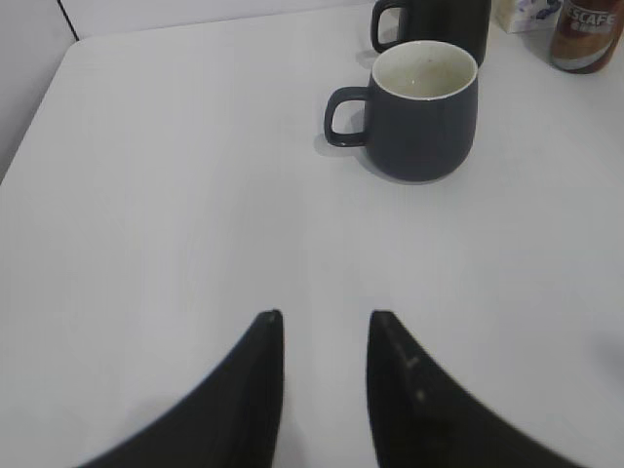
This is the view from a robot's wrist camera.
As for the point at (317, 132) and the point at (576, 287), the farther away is the point at (317, 132).
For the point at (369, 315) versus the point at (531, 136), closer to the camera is the point at (369, 315).
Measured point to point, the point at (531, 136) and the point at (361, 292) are 8.6 inches apart.
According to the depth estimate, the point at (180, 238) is 14.7 inches from the camera.
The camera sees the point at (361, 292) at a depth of 12.9 inches.
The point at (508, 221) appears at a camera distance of 14.1 inches.
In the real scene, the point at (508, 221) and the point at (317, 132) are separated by 7.3 inches, point to point.
